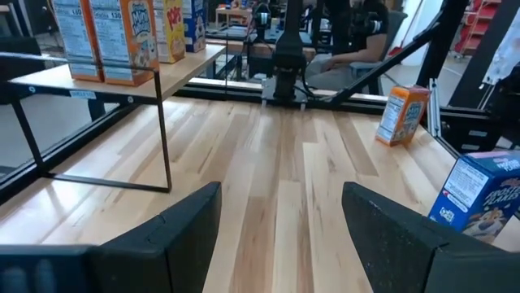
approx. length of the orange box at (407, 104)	5 in.
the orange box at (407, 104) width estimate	3 in.
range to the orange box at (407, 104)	20 in.
